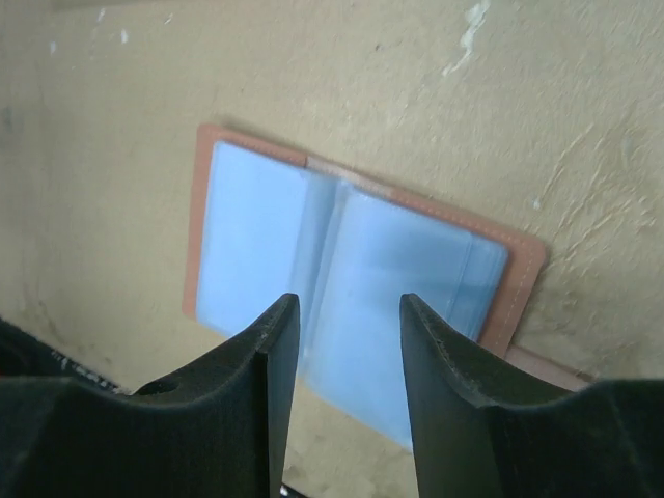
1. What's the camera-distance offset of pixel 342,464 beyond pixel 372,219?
About 4.4 cm
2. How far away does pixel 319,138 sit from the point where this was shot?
About 18.9 cm
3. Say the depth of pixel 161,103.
About 23.8 cm
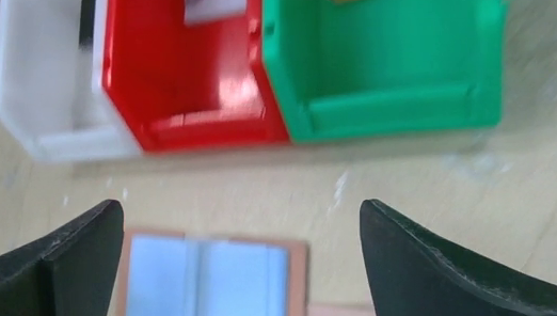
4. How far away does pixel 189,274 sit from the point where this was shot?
About 35.0 cm
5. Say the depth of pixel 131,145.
About 34.3 cm
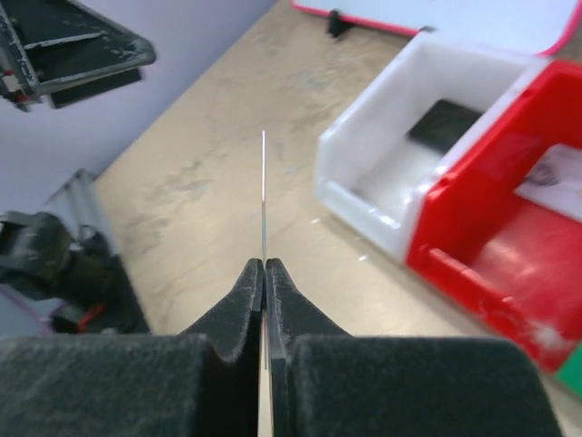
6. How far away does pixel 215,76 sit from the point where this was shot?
About 66.5 cm
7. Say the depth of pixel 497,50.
About 32.5 cm
